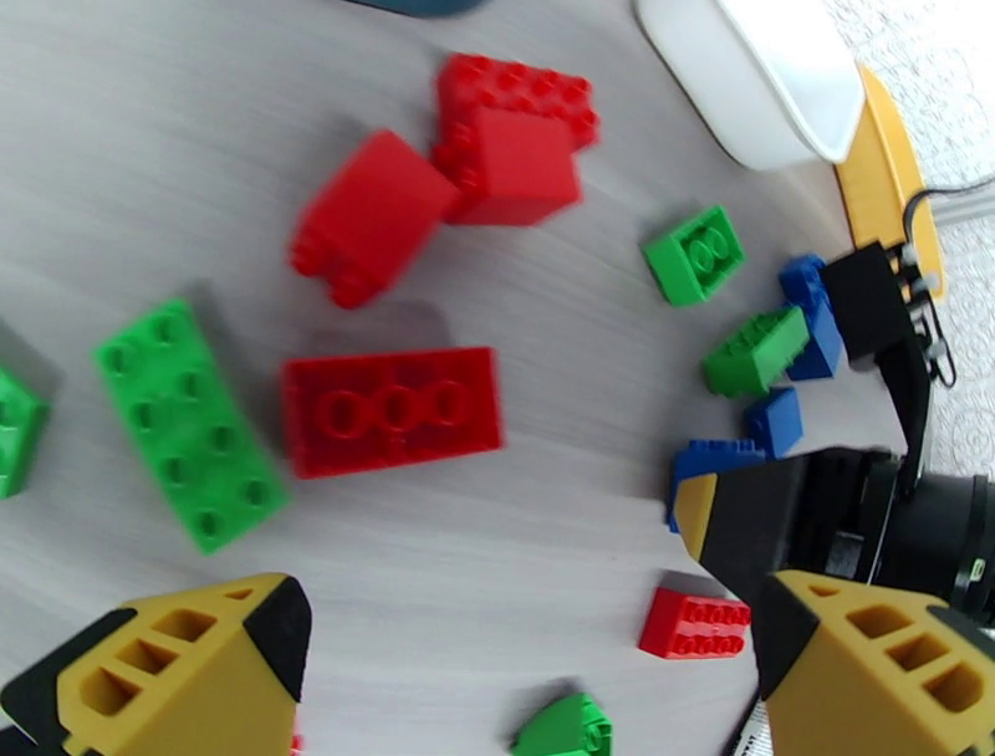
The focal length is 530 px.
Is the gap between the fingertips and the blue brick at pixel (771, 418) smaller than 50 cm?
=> Yes.
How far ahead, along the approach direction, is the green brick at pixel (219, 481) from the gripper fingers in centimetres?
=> Around 3.4 cm.
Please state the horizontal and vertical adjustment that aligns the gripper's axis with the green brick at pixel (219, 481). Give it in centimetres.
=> Left: 8.0 cm; up: 0.3 cm.
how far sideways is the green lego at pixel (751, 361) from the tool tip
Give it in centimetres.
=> Right: 10.9 cm.
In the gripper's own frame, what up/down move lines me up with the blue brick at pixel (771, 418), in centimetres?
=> Down: 5.8 cm.
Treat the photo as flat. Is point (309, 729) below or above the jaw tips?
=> Below.
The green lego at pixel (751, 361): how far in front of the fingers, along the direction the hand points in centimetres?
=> Around 14.3 cm.
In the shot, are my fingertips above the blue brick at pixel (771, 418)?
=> No.
